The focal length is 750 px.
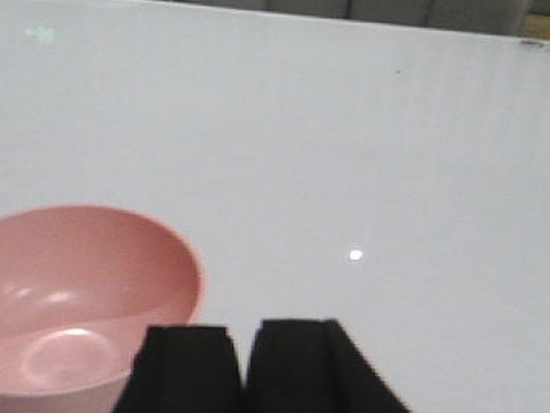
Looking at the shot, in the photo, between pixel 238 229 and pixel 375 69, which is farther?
pixel 375 69

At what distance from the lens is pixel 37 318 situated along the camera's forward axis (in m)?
0.394

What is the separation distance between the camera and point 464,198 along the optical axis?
0.558 m

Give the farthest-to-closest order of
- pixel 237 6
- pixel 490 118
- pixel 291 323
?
pixel 237 6, pixel 490 118, pixel 291 323

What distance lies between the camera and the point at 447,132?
64.1 cm

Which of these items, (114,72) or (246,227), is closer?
(246,227)

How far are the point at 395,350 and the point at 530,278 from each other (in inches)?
4.65

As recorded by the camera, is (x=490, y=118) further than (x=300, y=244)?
Yes

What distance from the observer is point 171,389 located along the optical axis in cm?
9.9

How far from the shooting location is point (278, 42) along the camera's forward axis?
78.6cm

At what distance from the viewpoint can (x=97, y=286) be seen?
407 millimetres

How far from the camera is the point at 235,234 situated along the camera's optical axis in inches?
19.59

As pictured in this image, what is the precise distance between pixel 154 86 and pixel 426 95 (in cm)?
24.8

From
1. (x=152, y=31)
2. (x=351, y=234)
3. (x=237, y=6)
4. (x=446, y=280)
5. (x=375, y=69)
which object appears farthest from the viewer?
(x=237, y=6)

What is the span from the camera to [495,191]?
570mm

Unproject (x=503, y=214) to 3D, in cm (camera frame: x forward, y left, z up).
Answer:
(54.5, -15.9, -0.5)

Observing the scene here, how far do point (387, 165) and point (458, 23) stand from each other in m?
0.509

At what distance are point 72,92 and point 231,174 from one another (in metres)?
0.190

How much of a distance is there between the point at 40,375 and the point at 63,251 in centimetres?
6.8

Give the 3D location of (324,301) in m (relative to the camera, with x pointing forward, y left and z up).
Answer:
(0.449, -0.029, -0.056)

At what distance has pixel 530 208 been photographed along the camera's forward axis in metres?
0.553

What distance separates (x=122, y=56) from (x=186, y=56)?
0.208 feet

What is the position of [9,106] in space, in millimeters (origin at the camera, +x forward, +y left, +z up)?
(625, 224, 84)
